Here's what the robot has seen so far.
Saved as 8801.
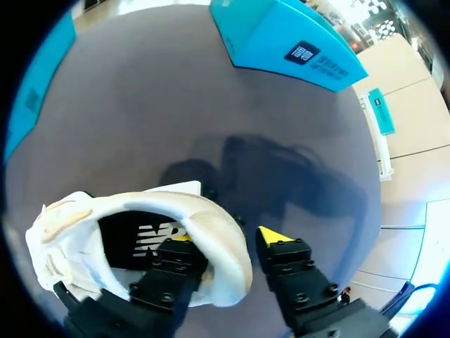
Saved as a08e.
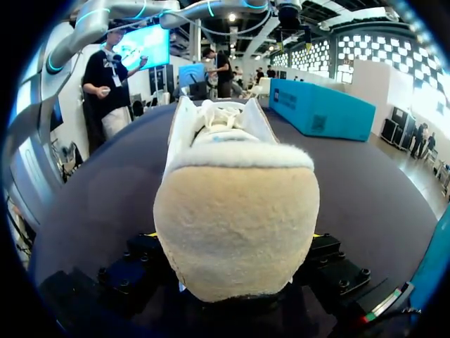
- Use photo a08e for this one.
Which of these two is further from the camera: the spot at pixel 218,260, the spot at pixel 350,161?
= spot at pixel 350,161
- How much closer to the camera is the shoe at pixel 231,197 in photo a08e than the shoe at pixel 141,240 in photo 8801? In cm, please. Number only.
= 6.3
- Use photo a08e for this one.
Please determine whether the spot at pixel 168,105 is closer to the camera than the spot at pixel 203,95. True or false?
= True
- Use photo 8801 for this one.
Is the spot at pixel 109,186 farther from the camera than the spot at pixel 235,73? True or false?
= False
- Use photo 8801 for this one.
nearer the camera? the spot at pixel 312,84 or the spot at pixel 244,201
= spot at pixel 244,201
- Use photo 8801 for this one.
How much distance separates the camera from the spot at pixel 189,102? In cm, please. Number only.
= 16.9
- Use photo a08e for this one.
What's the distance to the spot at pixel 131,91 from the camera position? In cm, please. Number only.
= 278.4
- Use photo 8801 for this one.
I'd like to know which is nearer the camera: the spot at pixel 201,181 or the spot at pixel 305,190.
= spot at pixel 201,181
